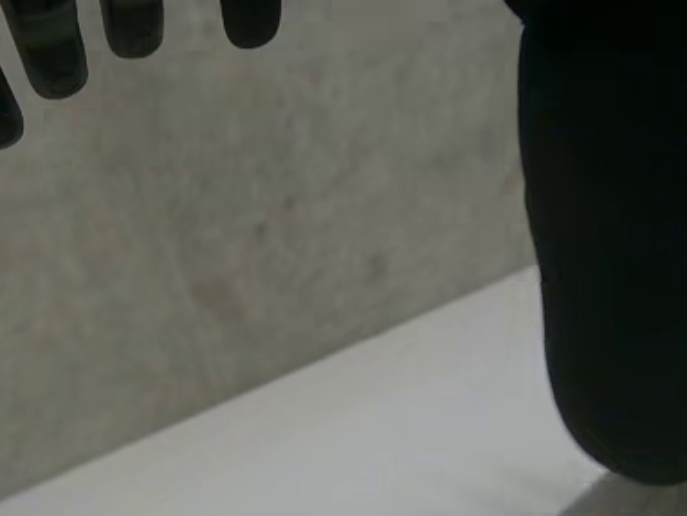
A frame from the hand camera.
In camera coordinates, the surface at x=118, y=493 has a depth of 518 mm.
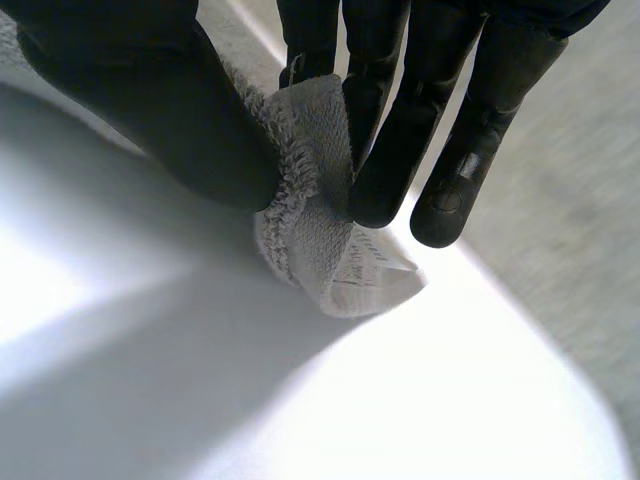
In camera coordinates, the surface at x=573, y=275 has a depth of 577 mm.
